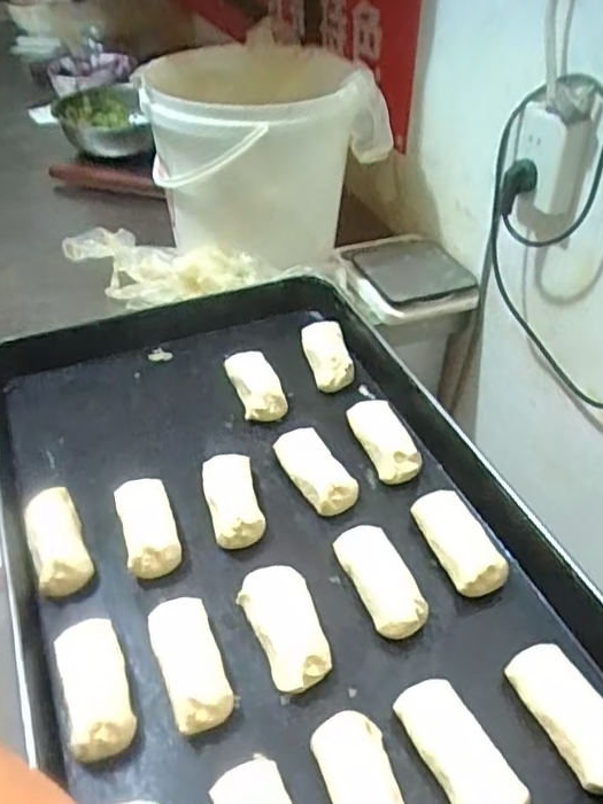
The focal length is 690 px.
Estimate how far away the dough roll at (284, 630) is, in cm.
51.5
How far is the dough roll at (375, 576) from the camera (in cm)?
54.5
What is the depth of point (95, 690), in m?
0.463
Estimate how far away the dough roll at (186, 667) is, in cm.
49.4
